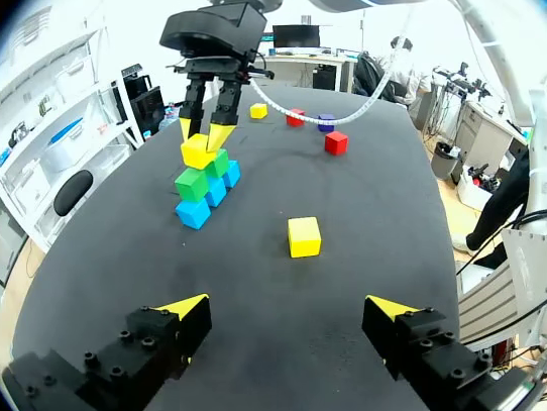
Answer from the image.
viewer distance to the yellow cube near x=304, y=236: 210 mm
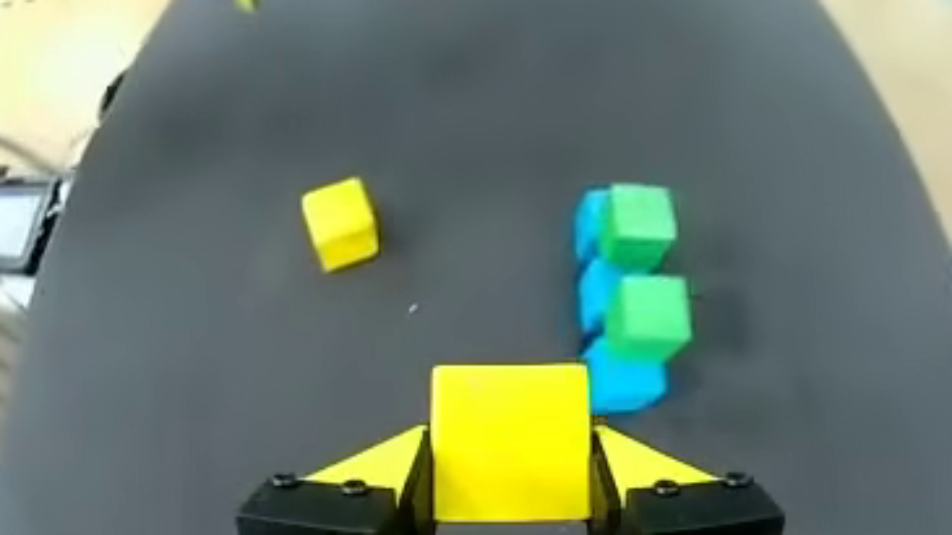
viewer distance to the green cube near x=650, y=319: 227 mm
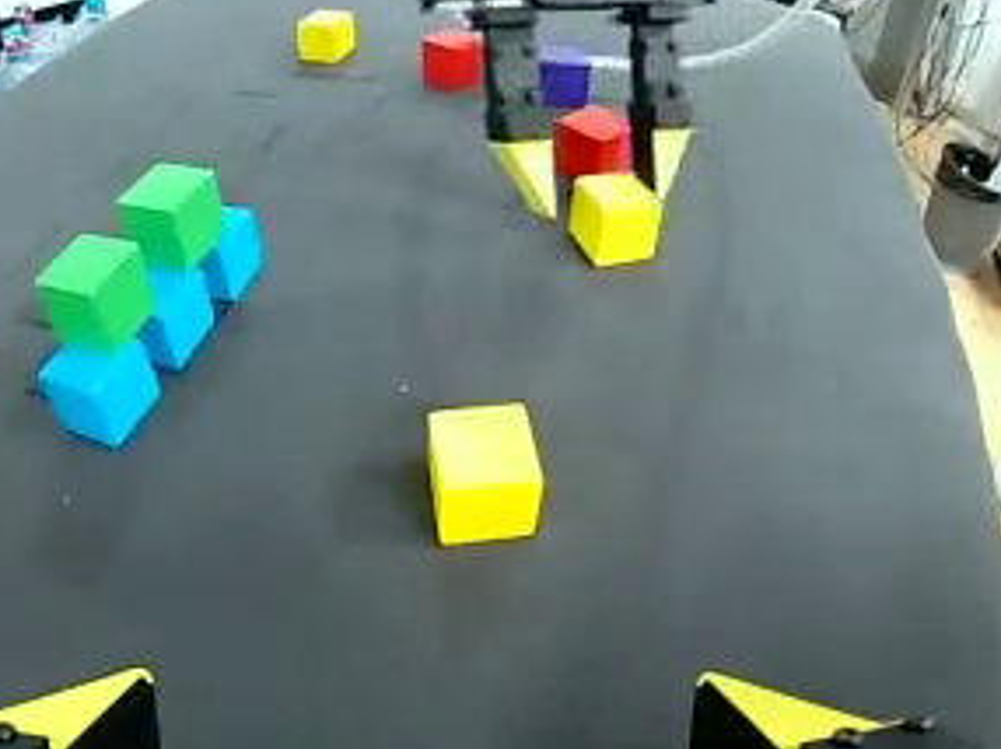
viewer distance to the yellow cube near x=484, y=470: 211 mm
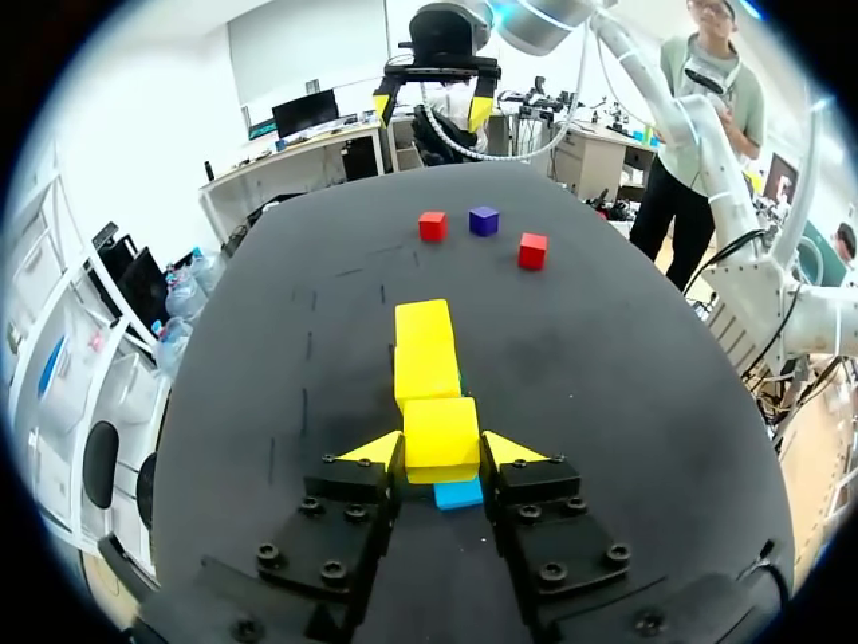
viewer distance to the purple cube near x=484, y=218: 356 mm
